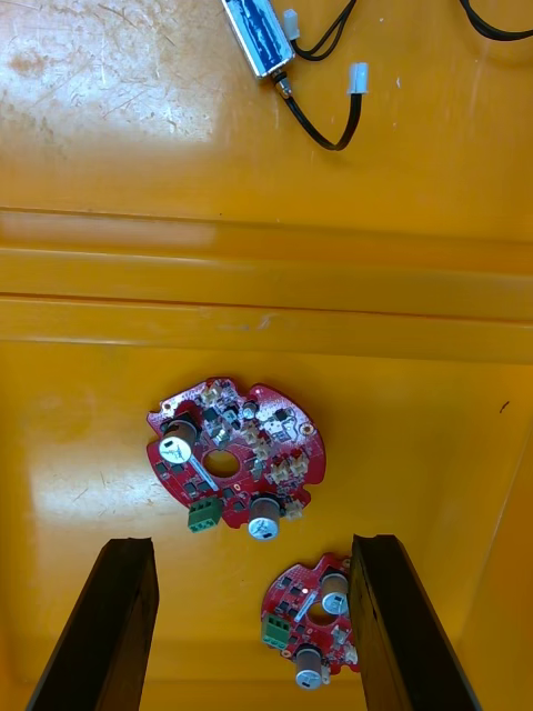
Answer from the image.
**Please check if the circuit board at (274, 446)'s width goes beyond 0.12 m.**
No

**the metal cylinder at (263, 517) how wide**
The estimated width of the metal cylinder at (263, 517) is 0.015 m.

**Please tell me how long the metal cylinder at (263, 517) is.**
The overall length of the metal cylinder at (263, 517) works out to 0.021 m.

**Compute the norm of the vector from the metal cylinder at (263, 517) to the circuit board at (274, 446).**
The metal cylinder at (263, 517) and the circuit board at (274, 446) sit about 0.037 m from each other.

